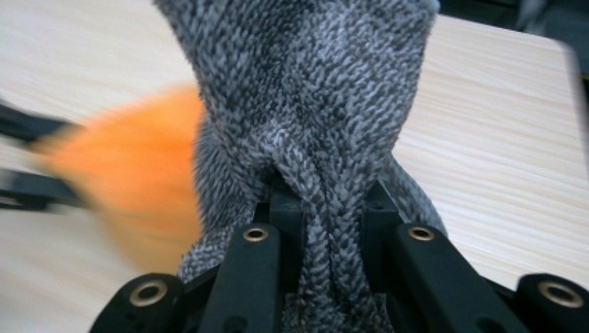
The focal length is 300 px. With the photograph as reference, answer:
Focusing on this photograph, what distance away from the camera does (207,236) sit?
3.64 inches

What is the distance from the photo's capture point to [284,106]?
80mm

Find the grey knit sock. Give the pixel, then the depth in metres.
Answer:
(306, 90), 0.077 metres

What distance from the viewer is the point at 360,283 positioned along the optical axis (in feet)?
0.255

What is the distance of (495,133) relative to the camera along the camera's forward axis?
30.4cm

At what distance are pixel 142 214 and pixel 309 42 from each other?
0.217 m

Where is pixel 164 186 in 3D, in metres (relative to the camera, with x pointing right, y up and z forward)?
(-0.108, -0.017, 0.252)

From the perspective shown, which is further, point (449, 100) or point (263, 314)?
point (449, 100)

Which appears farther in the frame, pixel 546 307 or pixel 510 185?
pixel 510 185

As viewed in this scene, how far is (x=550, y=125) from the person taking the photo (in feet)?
1.027

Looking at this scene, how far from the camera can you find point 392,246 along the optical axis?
0.237 feet

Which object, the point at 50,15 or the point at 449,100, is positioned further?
the point at 50,15

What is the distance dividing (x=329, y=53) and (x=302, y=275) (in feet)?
0.185

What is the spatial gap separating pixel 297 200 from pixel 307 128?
19mm

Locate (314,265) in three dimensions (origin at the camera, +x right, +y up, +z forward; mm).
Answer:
(5, -25, 77)

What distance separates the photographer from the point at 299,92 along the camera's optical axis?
0.078m

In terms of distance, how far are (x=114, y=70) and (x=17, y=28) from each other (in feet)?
0.485

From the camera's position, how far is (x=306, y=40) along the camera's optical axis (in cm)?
7.6
